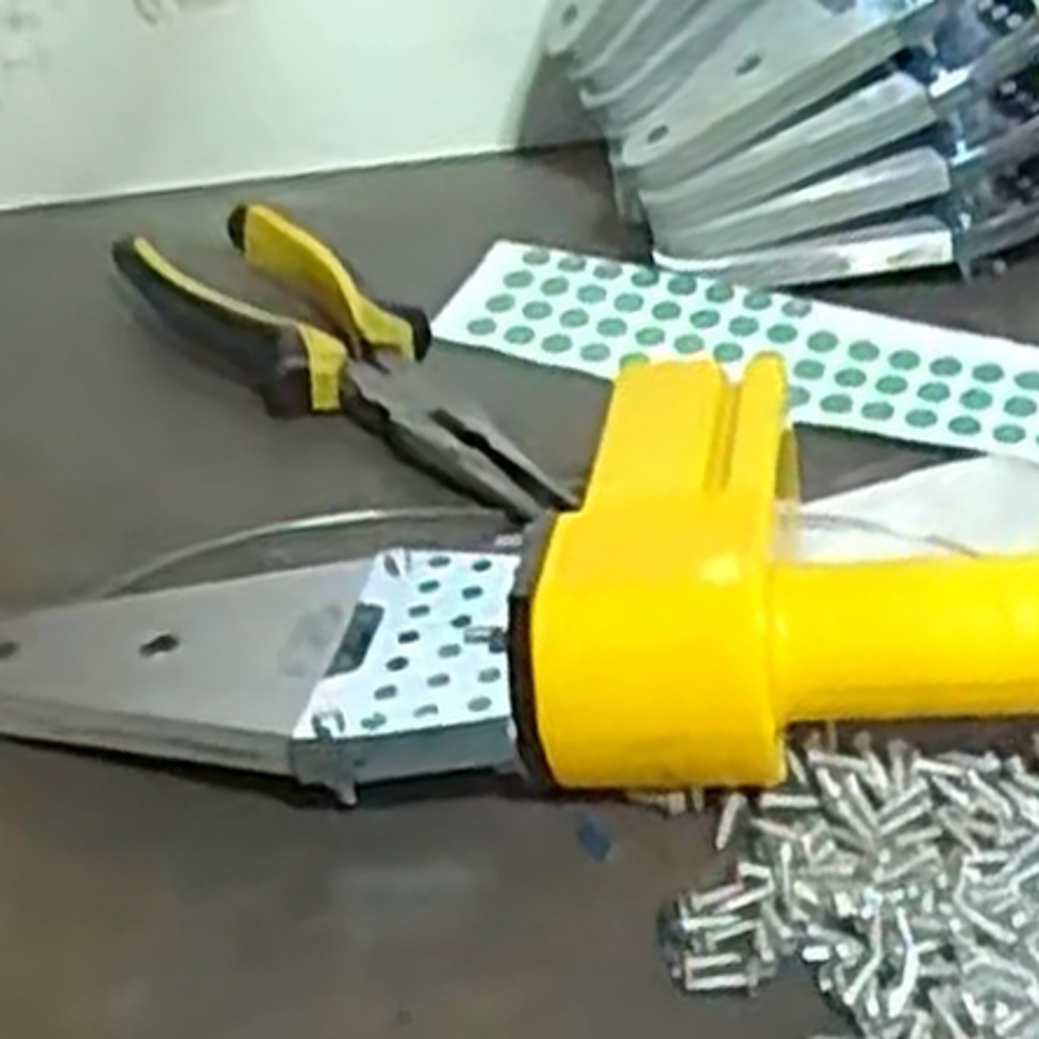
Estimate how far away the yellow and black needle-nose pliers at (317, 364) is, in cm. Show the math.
Edge pixels: (130, 235), (530, 524)
Actual span across the line of sight ~ 14.1 cm
Span in pixels = sqrt((530 - 130)**2 + (524 - 235)**2) = 493 px
Focal length ~ 1780 px
Distance from the camera = focal length * actual span / span in pixels = 1780 * 14.1 / 493 = 50.9 cm
